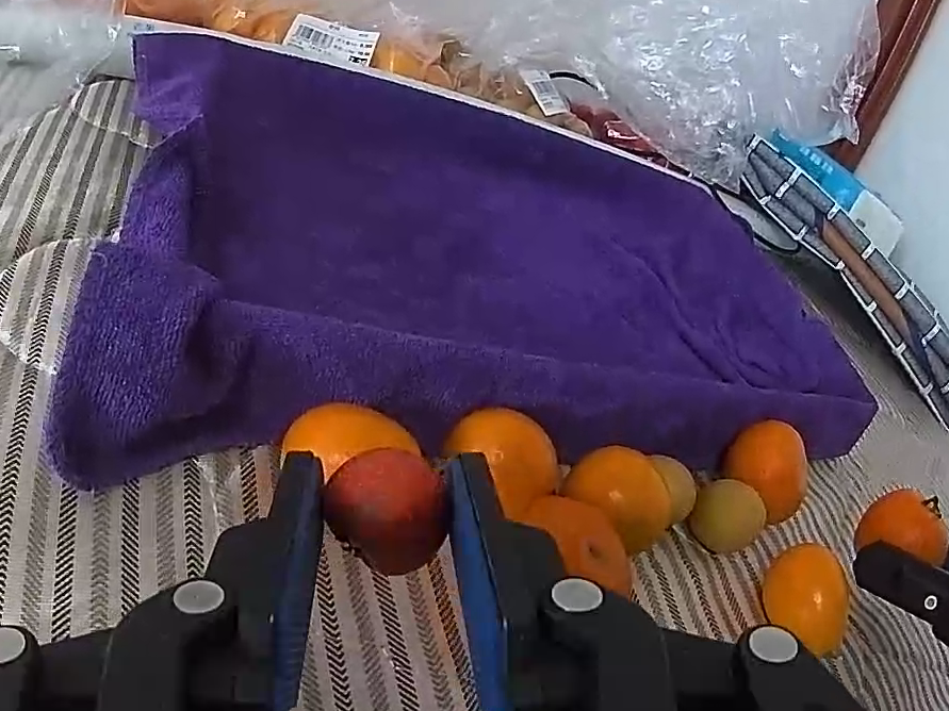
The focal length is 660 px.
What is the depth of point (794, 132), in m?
0.42
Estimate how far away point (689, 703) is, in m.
0.06
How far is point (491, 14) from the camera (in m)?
0.44
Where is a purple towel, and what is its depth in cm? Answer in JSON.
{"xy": [331, 236], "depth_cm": 26.0}
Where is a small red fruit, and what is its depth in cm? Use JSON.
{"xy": [385, 500], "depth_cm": 10.7}
